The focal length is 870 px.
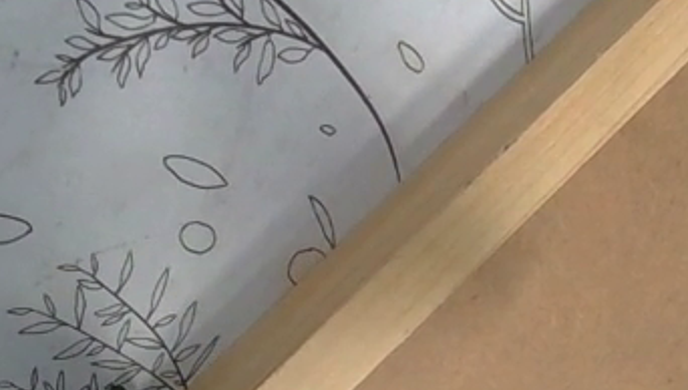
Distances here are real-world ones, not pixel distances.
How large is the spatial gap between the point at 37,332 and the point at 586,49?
0.107m

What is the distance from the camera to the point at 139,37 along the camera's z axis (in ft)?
0.436

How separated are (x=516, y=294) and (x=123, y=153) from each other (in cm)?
8.3

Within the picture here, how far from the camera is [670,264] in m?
0.191

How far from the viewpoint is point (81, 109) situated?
132 mm

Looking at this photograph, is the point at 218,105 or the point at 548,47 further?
the point at 548,47

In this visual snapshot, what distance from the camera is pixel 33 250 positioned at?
13.5cm

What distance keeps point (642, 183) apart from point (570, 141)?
0.032 m

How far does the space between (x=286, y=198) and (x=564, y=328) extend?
0.071m

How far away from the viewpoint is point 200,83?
139 millimetres

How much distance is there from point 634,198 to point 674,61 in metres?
0.031

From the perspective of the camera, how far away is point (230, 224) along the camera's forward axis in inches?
5.83

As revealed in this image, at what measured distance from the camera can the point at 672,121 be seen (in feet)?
0.590

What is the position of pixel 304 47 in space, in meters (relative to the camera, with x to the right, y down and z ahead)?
(-0.006, -0.024, 0.145)

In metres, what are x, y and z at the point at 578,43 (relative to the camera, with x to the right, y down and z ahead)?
(0.043, -0.028, 0.162)

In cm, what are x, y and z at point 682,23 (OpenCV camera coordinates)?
(6.3, -3.2, 16.1)

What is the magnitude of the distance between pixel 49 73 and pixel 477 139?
73mm

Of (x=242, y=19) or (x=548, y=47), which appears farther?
(x=548, y=47)

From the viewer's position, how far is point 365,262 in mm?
153

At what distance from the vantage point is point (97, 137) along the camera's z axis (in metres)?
0.134
